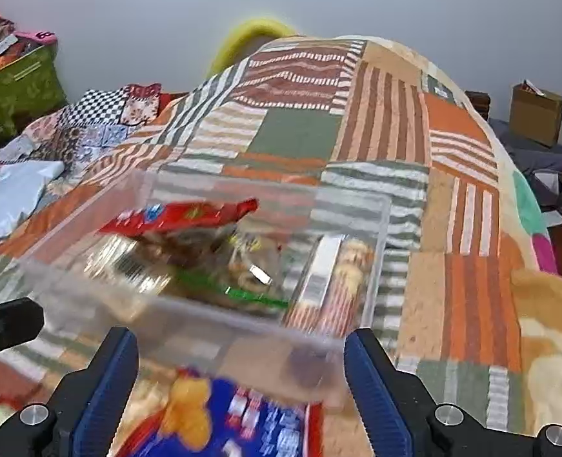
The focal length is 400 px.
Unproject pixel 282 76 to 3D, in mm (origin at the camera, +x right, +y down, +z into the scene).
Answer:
(7, -242, 605)

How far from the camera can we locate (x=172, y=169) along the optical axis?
0.477 m

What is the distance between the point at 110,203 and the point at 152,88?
0.786m

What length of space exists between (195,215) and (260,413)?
130mm

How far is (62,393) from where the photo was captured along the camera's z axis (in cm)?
7.7

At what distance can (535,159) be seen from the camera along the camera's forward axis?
47.94 inches

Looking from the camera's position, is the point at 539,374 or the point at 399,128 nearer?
the point at 539,374

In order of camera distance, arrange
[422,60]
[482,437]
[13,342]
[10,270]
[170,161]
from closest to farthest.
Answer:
[482,437]
[13,342]
[10,270]
[170,161]
[422,60]

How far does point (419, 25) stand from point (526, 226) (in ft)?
3.964

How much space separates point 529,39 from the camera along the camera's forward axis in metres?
1.254

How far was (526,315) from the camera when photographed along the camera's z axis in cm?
29.0

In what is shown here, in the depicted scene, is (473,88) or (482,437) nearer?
(482,437)

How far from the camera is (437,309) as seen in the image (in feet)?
0.962

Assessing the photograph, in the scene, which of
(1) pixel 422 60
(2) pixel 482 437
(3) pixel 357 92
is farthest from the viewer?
(1) pixel 422 60

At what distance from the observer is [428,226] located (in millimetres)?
406

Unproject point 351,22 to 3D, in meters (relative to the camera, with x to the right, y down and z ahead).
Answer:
(0.287, -0.785, 1.369)

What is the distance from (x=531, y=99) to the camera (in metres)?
1.149

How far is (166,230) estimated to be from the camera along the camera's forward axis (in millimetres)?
260

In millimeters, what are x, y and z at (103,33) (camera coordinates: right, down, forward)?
(-758, -870, 1484)

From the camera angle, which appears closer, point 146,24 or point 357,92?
point 357,92

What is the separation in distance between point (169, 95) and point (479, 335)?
3.197 ft

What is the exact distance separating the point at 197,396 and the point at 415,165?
0.363 meters

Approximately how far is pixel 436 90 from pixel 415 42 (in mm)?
889
